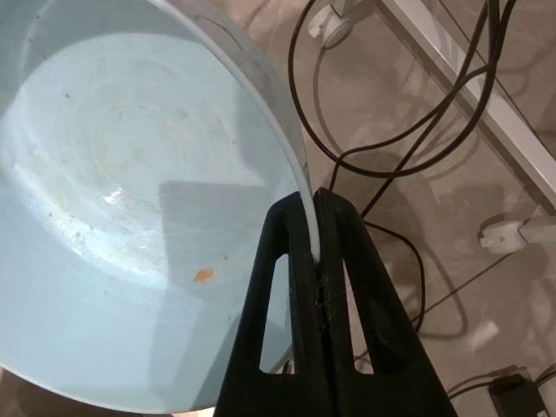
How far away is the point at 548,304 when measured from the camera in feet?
2.106

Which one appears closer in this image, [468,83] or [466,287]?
[468,83]

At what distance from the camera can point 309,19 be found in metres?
0.678

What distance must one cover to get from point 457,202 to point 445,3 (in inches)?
10.11

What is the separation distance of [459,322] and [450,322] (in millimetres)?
11

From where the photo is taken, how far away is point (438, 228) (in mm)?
647

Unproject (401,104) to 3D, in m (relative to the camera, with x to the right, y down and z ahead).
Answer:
(0.155, -0.130, 0.664)

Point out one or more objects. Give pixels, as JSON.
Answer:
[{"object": "dish", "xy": [55, 171]}]

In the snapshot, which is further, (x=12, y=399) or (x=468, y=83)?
(x=12, y=399)

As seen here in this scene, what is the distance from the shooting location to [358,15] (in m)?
0.676

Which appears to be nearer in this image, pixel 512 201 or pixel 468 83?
pixel 468 83

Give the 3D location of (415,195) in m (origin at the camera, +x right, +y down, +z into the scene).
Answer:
(0.170, -0.015, 0.651)

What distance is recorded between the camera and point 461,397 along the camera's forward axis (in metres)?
0.633

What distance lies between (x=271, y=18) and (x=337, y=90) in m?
0.126

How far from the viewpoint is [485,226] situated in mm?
647

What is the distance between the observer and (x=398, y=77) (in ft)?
2.192

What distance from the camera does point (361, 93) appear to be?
26.21 inches

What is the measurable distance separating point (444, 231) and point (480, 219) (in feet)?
0.157
